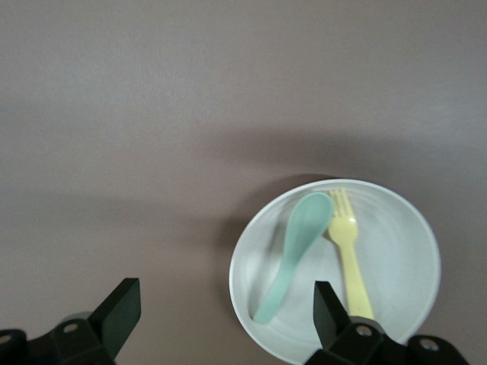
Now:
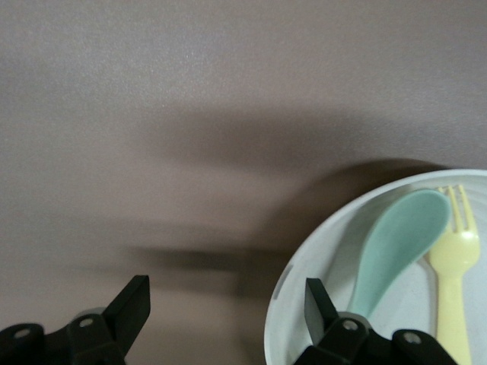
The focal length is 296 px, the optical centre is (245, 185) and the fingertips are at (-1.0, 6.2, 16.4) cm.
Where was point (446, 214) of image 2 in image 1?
[330, 207]
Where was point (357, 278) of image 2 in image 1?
[284, 248]
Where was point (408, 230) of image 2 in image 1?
[310, 217]
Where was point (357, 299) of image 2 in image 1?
[285, 261]
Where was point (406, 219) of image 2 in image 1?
[308, 210]
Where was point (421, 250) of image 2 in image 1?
[320, 230]
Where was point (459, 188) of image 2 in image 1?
[342, 190]
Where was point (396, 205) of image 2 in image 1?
[300, 202]
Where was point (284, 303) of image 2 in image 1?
[241, 264]
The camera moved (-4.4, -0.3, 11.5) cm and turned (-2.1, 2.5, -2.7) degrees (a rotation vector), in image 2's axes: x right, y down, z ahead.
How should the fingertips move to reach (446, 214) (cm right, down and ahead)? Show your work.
In image 1: (330, 207)
Lens distortion: small
Without the rotation = (330, 207) rotated by (2.1, -2.5, 2.7) degrees = (315, 200)
Parallax in x = 315 − 446 = -131 px
Pixels from centre = 315 − 245 = 70 px
Depth = (focal length × move right − pixels from centre × move ahead) / parallax = (296 × (-4.4) − 70 × 11.5) / (-131) = (-1302.4 − 805) / (-131) = -2107.4 / (-131) = 16.1 cm
Right of the camera ≈ 11.1 cm
Down from the camera ≈ 1.5 cm
Offset = (right, down, depth) − fingertips = (11.1, 1.5, 16.1) − (-1.0, 6.2, 16.4) = (12.1, -4.7, -0.3) cm
Is that point where the fingertips would close? no
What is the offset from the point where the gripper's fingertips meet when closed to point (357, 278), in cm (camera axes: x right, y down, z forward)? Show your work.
In image 1: (284, 248)
Lens distortion: small
Without the rotation = (284, 248) rotated by (2.1, -2.5, 2.7) degrees = (268, 238)
Parallax in x = 268 − 357 = -89 px
Pixels from centre = 268 − 245 = 23 px
Depth = (focal length × move right − pixels from centre × move ahead) / parallax = (296 × (-4.4) − 23 × 11.5) / (-89) = (-1302.4 − 264.5) / (-89) = -1566.9 / (-89) = 17.6 cm
Right of the camera = (x − centre x) × depth / focal length = (357 − 245) × 17.6 / 296 = 6.7 cm
Down from the camera = (y − centre y) × depth / focal length = (278 − 185) × 17.6 / 296 = 5.5 cm
Offset = (right, down, depth) − fingertips = (6.7, 5.5, 17.6) − (-1.0, 6.2, 16.4) = (7.7, -0.7, 1.2) cm
Is that point where the fingertips would close? no
